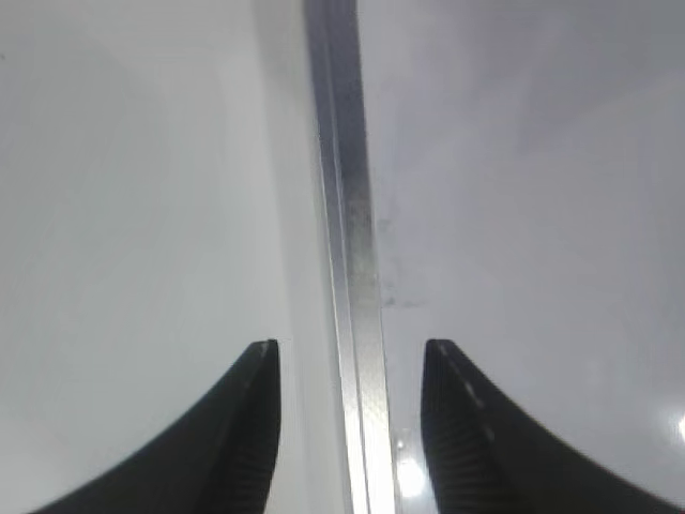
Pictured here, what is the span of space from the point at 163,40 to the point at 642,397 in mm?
224

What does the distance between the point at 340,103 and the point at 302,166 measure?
0.026 meters

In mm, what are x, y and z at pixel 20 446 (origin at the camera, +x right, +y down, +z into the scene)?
(-120, 77, 198)

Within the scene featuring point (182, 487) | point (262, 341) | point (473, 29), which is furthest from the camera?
point (262, 341)

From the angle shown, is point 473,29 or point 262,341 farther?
point 262,341

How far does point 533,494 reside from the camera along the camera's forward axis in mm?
64

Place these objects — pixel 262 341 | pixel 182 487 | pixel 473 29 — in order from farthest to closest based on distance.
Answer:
pixel 262 341, pixel 473 29, pixel 182 487

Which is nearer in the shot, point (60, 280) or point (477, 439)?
point (477, 439)

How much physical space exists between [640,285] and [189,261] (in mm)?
170

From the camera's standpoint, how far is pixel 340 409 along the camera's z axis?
0.208m

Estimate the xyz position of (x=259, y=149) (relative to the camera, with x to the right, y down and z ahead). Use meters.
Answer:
(-0.030, -0.032, 0.188)

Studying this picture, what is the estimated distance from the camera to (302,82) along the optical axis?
0.185m

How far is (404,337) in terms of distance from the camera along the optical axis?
7.83 inches

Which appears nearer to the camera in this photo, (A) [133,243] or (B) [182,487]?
(B) [182,487]

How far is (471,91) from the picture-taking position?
185mm

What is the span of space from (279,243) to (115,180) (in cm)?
6.1

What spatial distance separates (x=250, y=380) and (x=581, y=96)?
0.157m

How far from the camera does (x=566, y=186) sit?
0.193 metres

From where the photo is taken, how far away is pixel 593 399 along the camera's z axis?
21.0 centimetres

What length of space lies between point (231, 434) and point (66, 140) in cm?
14.2

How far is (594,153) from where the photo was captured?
7.56 inches

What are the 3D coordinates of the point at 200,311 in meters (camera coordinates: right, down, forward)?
(-0.053, 0.027, 0.196)

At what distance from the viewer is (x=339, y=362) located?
0.202 meters
